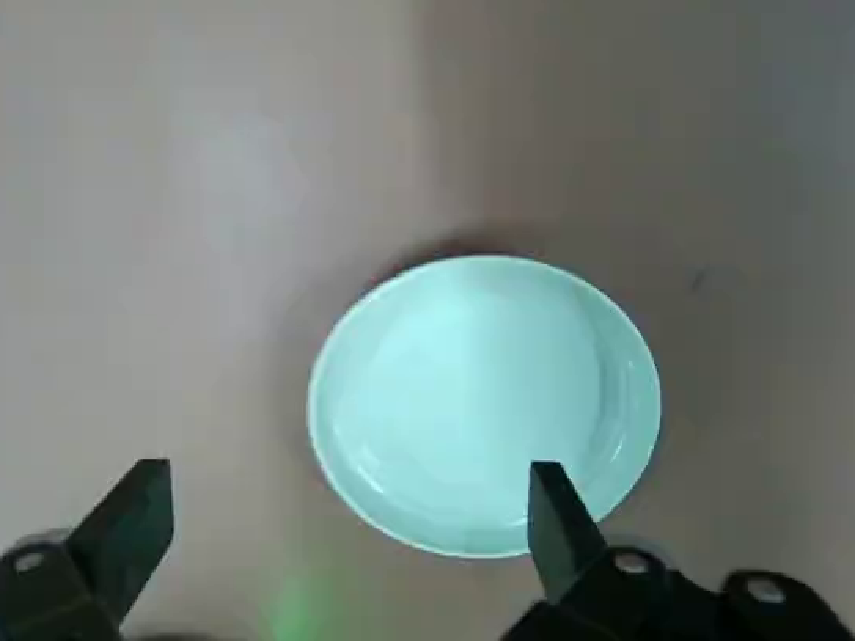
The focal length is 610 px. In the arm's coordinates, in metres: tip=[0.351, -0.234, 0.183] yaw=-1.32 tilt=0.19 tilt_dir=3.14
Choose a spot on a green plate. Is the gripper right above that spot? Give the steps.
Green plate: at (484, 402)
Going straight down, the gripper lands at: (393, 261)
Error right in the picture ≈ 0.053 m
Error up in the picture ≈ -0.087 m
Picture right, in the arm's axes = (cos(yaw), sin(yaw)) = (cos(-1.32), sin(-1.32)) = (0.248, -0.969)
Picture up, in the arm's axes = (-sin(yaw), cos(yaw)) = (0.969, 0.248)
Move = error right × picture right + error up × picture up = 0.053 × (0.248, -0.969) + (-0.087) × (0.969, 0.248) = (-0.071, -0.073) m
Goal = tip + move = (0.351, -0.234) + (-0.071, -0.073) = (0.280, -0.307) m
Distance to move = √((-0.071)² + (-0.073)²) = 0.102 m
Lined up (within 0.02 m)? 0.102 ≥ 0.02, so no
